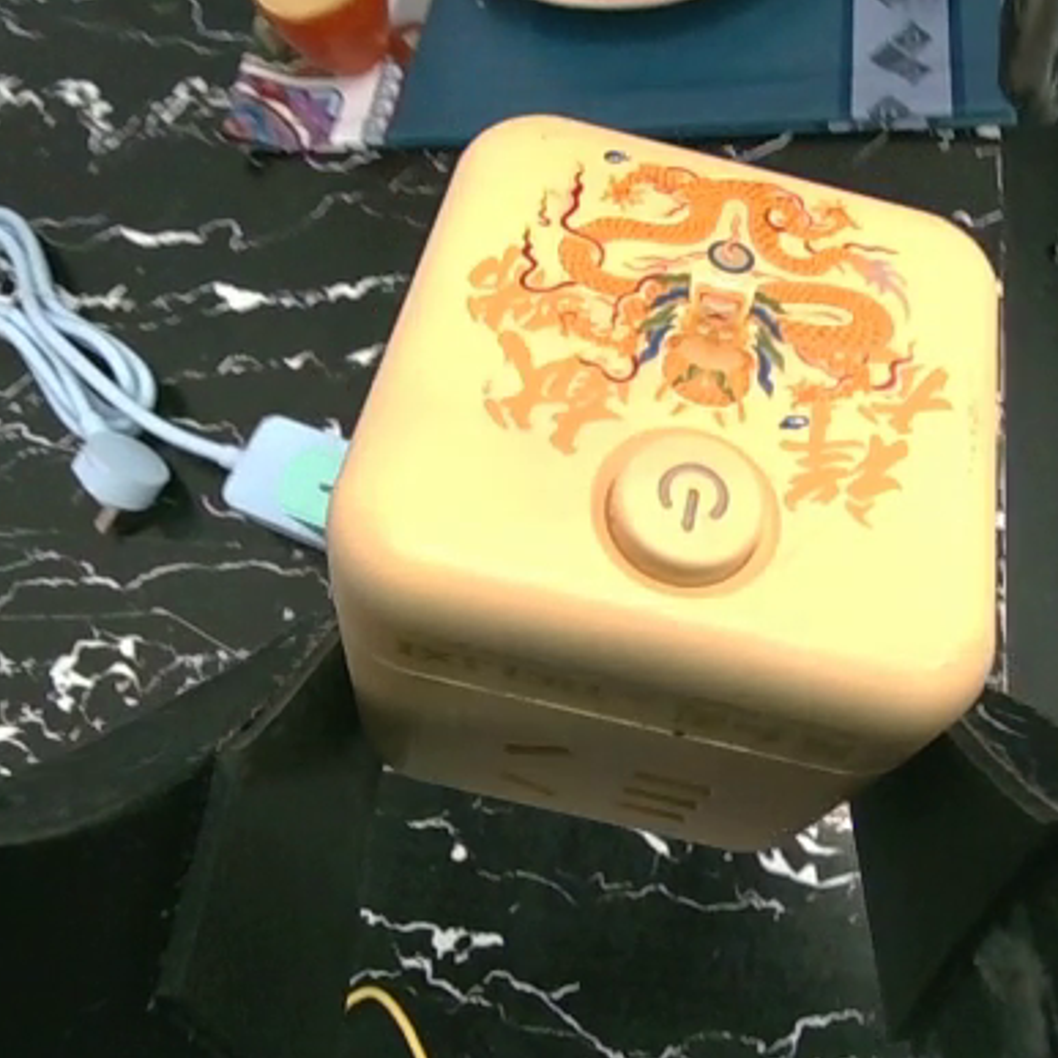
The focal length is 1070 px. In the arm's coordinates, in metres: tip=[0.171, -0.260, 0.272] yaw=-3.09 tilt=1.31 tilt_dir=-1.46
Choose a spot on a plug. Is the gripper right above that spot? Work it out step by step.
Plug: pixel (121, 471)
Going straight down, the gripper lands at: (624, 626)
Gap right in the image ≈ -0.269 m
Gap up in the image ≈ 0.152 m
Image right, in the arm's axes = (cos(yaw), sin(yaw)) = (cos(-3.09), sin(-3.09)) = (-0.999, -0.052)
Image up, in the arm's axes = (-sin(yaw), cos(yaw)) = (0.052, -0.999)
Move = gap right × image right + gap up × image up = -0.269 × (-0.999, -0.052) + 0.152 × (0.052, -0.999) = (0.277, -0.138) m
New position = tip + move = (0.171, -0.260) + (0.277, -0.138) = (0.448, -0.398) m
Distance to move = √(0.277² + (-0.138)²) = 0.309 m
Lined up (within 0.02 m)? 0.309 ≥ 0.02, so no
